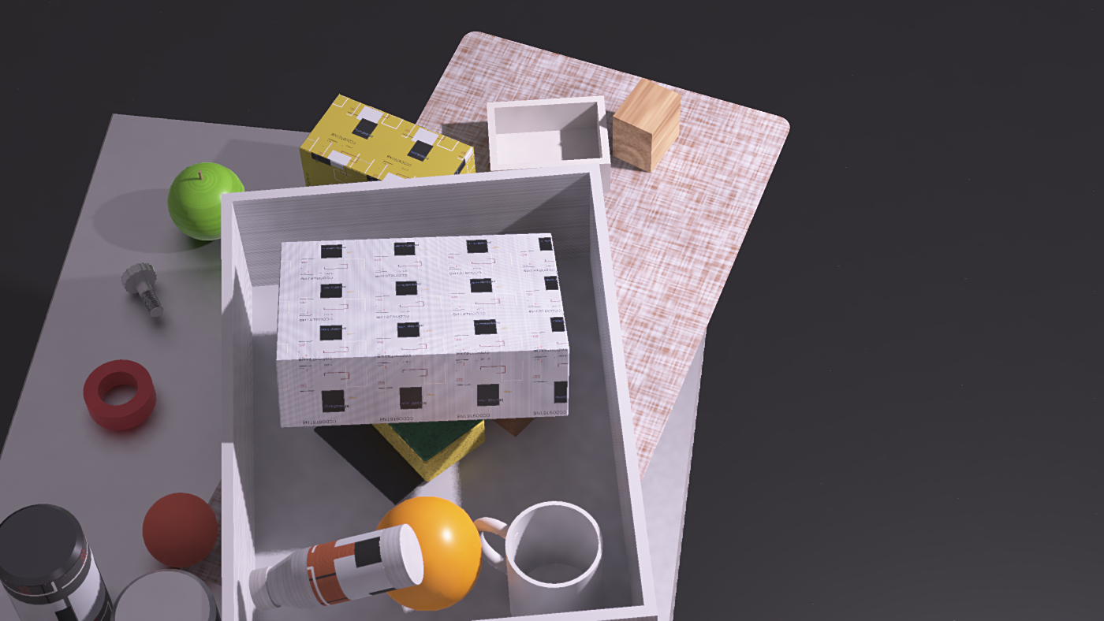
From the viewpoint of this photo, point (781, 583) is 2.41 m away.
The z-distance from the camera to the bottle located at (341, 570) is 1.48 m.
The camera sees the block located at (646, 124) at a depth of 1.81 m.
